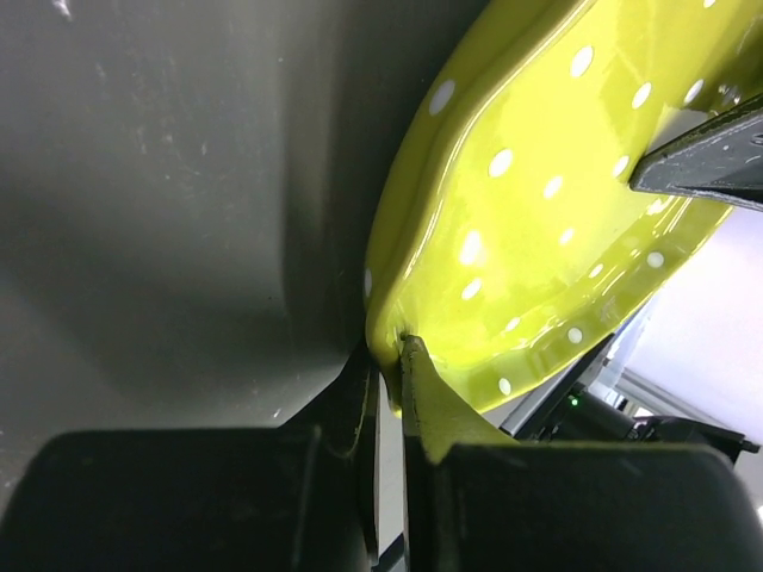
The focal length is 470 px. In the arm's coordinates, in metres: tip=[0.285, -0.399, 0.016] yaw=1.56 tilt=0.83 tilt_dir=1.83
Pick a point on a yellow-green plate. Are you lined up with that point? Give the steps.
Yellow-green plate: at (515, 249)
Going straight down, the gripper lands at: (384, 342)
Gap right in the picture ≈ 0.052 m
Gap up in the picture ≈ 0.018 m
Picture right, in the arm's axes = (cos(yaw), sin(yaw)) = (cos(1.56), sin(1.56)) = (0.011, 1.000)
Picture up, in the arm's axes = (-sin(yaw), cos(yaw)) = (-1.000, 0.011)
Move = gap right × picture right + gap up × picture up = 0.052 × (0.011, 1.000) + 0.018 × (-1.000, 0.011) = (-0.017, 0.052) m
Target = tip + move = (0.285, -0.399) + (-0.017, 0.052) = (0.268, -0.347) m
Length of the move = √((-0.017)² + 0.052²) = 0.055 m
Lined up (within 0.02 m)? 0.055 ≥ 0.02, so no
